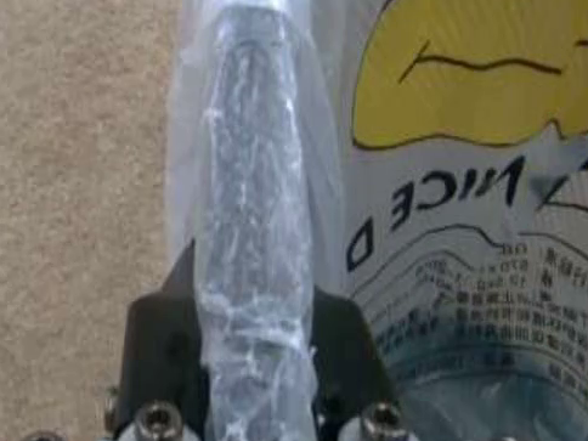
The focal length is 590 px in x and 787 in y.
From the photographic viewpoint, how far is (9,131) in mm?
380

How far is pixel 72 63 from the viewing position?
406 millimetres

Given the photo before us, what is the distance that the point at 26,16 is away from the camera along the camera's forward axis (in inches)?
16.39

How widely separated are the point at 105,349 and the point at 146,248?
5.4 cm

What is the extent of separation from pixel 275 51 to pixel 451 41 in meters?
0.089

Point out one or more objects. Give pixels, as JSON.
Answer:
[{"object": "crinkled bag", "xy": [255, 159]}]

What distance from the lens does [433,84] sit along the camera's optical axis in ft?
0.632

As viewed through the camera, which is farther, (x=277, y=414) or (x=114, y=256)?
(x=114, y=256)

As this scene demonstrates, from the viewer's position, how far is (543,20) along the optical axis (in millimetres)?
188

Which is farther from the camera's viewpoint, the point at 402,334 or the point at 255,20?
the point at 402,334

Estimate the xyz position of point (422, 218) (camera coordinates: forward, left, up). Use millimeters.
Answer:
(220, -44, 0)

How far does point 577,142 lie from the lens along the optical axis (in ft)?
0.676

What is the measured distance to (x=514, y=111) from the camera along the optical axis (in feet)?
0.660

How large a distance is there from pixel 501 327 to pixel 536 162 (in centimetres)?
5.5

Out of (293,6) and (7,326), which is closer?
(293,6)

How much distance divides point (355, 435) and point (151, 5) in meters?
0.378

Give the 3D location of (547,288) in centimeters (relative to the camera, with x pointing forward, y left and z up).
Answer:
(23.2, -8.9, -1.9)

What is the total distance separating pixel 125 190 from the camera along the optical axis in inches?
14.69
